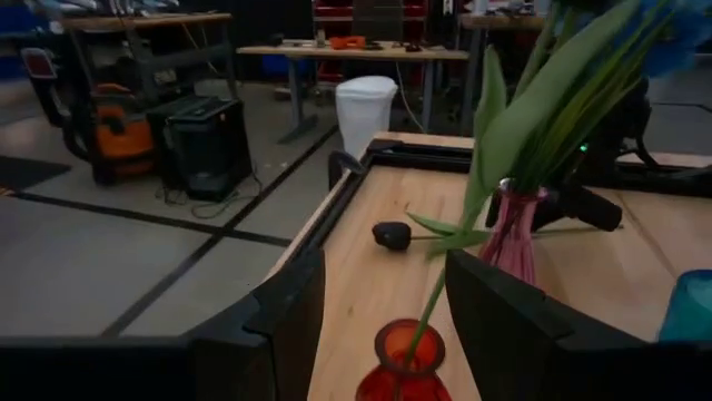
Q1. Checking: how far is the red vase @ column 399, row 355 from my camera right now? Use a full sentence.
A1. The range from the camera to the red vase @ column 399, row 355 is 186 mm.

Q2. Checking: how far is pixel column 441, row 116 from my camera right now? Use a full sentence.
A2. The range from the camera to pixel column 441, row 116 is 3154 mm.

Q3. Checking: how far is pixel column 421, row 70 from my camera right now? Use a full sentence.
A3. The range from the camera to pixel column 421, row 70 is 3009 mm.

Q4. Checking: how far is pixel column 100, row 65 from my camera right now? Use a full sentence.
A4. The range from the camera to pixel column 100, row 65 is 2975 mm.

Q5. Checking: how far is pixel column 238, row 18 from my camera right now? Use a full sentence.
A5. The range from the camera to pixel column 238, row 18 is 3712 mm.

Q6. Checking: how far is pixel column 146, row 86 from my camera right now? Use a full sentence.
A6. The range from the camera to pixel column 146, row 86 is 2809 mm.

